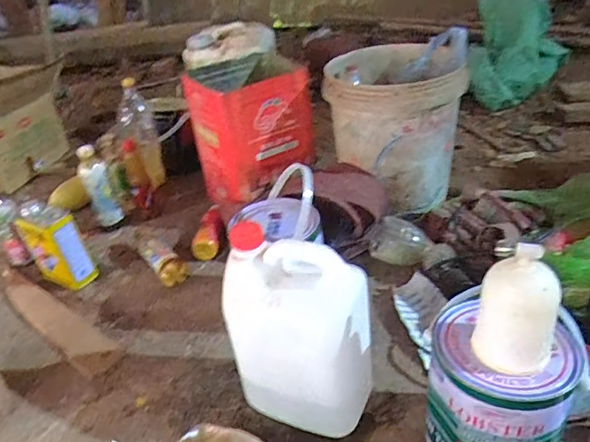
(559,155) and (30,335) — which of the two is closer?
(30,335)

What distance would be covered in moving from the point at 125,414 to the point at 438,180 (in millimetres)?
830

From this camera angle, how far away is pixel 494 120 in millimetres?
1650

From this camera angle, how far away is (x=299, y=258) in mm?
603

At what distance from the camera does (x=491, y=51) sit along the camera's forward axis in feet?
5.65

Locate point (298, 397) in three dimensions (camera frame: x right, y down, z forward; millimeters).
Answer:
(5, 240, 664)

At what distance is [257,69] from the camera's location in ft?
4.15

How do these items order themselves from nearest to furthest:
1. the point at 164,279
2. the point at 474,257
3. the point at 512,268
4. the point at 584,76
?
the point at 512,268 < the point at 474,257 < the point at 164,279 < the point at 584,76

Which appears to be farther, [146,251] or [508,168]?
[508,168]

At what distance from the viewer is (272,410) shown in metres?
0.72

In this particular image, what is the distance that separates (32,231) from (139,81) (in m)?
1.61

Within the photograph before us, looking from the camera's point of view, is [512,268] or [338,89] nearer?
[512,268]

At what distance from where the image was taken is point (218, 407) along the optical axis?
2.536ft

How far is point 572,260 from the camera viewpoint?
0.79m

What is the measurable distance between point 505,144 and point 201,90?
0.92 metres

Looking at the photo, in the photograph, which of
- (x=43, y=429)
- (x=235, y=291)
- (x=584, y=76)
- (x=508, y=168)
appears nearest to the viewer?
(x=235, y=291)

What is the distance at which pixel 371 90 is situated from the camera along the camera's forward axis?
980mm

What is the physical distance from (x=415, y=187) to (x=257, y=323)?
24.03 inches

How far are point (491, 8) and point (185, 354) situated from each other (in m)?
1.59

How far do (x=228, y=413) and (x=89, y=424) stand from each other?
224 mm

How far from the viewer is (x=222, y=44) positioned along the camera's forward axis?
62.98 inches

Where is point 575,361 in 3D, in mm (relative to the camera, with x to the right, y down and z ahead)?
(312, 156, 541)

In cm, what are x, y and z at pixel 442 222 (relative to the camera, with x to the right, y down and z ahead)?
(30.5, 0.3, 100.8)
